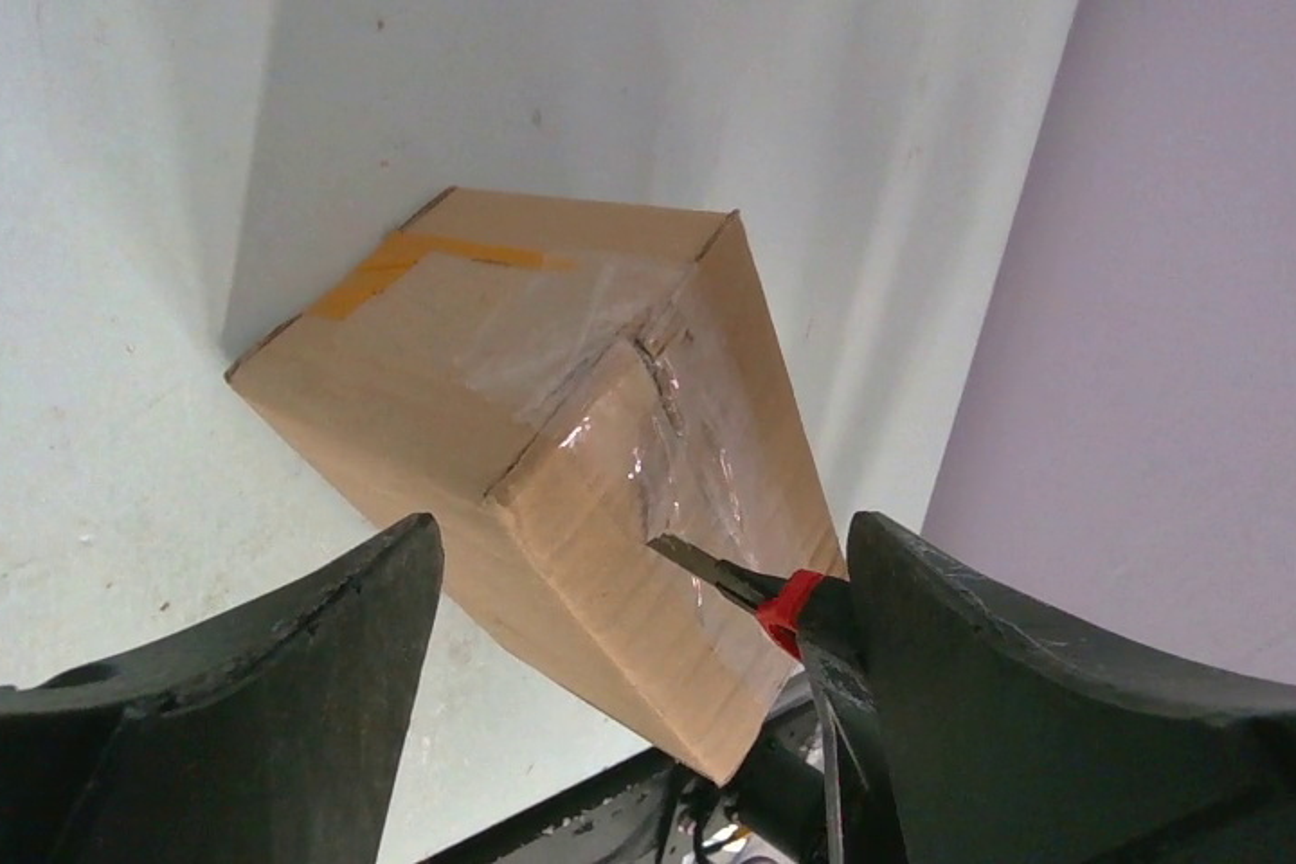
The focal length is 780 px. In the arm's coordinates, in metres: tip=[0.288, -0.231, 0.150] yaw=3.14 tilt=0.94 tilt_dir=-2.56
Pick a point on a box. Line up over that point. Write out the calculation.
Box: at (524, 386)
Going straight down, the gripper lands at: (560, 488)
Offset right in the image ≈ 0.009 m (measured parallel to the ground, though from here the point appears left of the landing spot)
Offset up in the image ≈ 0.016 m
Image right, in the arm's axes = (cos(yaw), sin(yaw)) = (cos(3.14), sin(3.14)) = (-1.000, 0.002)
Image up, in the arm's axes = (-sin(yaw), cos(yaw)) = (-0.002, -1.000)
Move = offset right × image right + offset up × image up = 0.009 × (-1.000, 0.002) + 0.016 × (-0.002, -1.000) = (-0.009, -0.016) m
Goal = tip + move = (0.288, -0.231) + (-0.009, -0.016) = (0.279, -0.247) m
Length of the move = √((-0.009)² + (-0.016)²) = 0.018 m
Lined up before the move (within 0.02 m)? 0.018 < 0.02, so yes
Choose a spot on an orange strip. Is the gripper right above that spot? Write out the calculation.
Orange strip: at (404, 251)
Going straight down, the gripper lands at: (560, 488)
Offset right in the image ≈ 0.036 m (measured parallel to the ground, though from here the point appears left of the landing spot)
Offset up in the image ≈ 0.031 m
Image right, in the arm's axes = (cos(yaw), sin(yaw)) = (cos(3.14), sin(3.14)) = (-1.000, 0.002)
Image up, in the arm's axes = (-sin(yaw), cos(yaw)) = (-0.002, -1.000)
Move = offset right × image right + offset up × image up = 0.036 × (-1.000, 0.002) + 0.031 × (-0.002, -1.000) = (-0.036, -0.031) m
Goal = tip + move = (0.288, -0.231) + (-0.036, -0.031) = (0.252, -0.262) m
Length of the move = √((-0.036)² + (-0.031)²) = 0.048 m
Lined up (within 0.02 m)? 0.048 ≥ 0.02, so no
